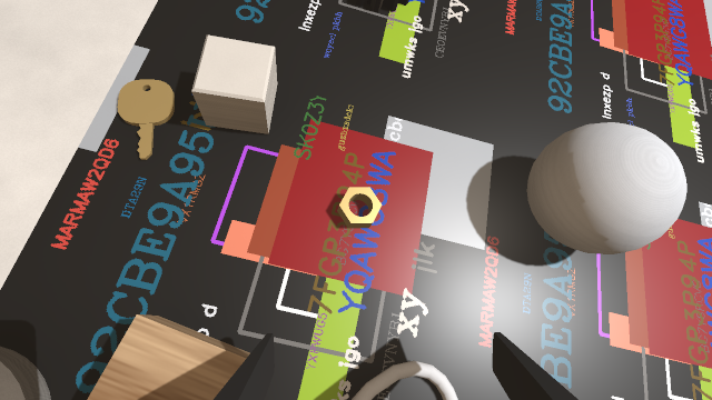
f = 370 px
I need to know if the block near (167, 363) is closer than 6.2 cm to the camera.
A) Yes
B) No
Answer:
B) No
I need to know if the nut near (364, 198) is closer than 10 cm to the camera.
A) Yes
B) No
Answer:
B) No
I need to know if the surface at (274, 396) is closer than 10 cm to the camera.
A) Yes
B) No
Answer:
B) No
